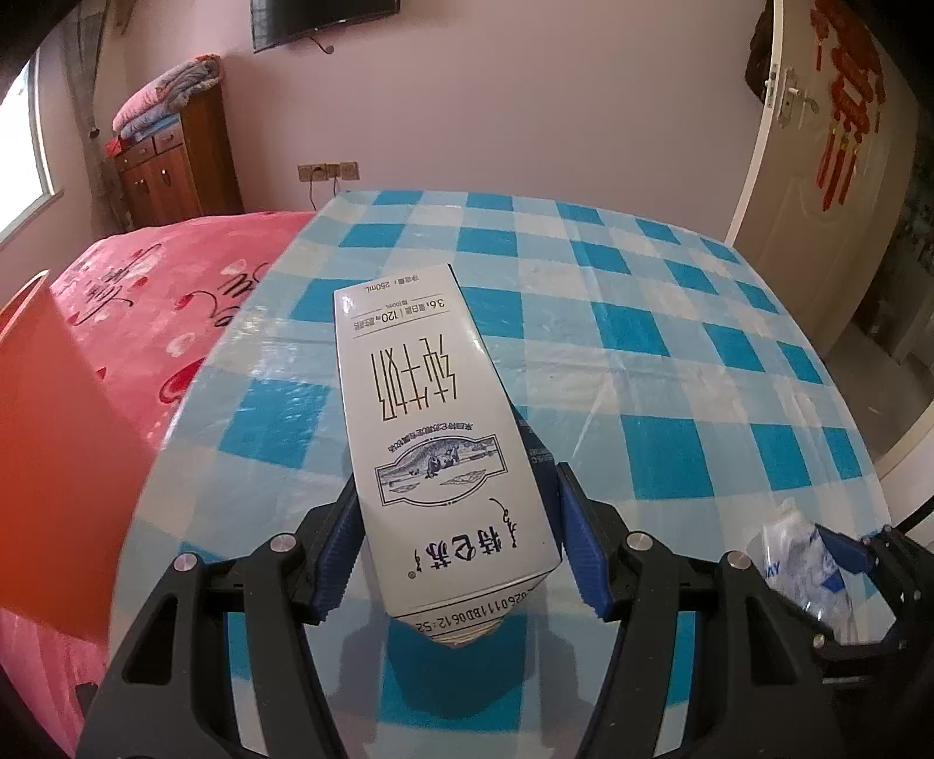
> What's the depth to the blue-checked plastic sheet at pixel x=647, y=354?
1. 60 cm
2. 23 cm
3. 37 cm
2
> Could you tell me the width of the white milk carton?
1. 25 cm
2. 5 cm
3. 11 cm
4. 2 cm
2
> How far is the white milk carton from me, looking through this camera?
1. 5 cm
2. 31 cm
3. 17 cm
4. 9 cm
4
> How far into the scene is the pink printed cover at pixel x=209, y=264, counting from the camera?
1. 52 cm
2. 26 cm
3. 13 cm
1
